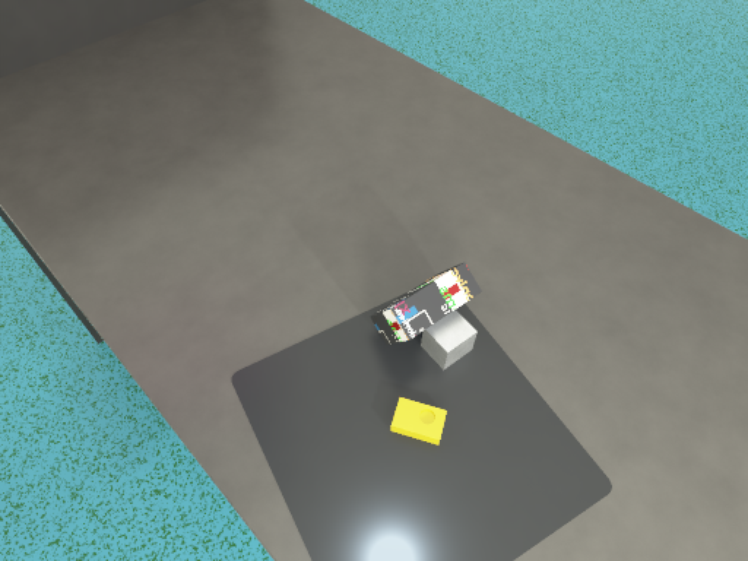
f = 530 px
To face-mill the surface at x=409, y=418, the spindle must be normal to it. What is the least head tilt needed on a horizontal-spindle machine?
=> 90°
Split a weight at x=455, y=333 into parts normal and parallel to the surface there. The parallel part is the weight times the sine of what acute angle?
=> 0°
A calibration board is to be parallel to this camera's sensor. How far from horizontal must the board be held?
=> 38°
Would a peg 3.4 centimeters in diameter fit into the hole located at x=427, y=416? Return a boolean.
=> false
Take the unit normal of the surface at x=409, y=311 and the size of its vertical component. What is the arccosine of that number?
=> 32°
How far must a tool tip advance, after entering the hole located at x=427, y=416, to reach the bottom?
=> 0.6 centimeters
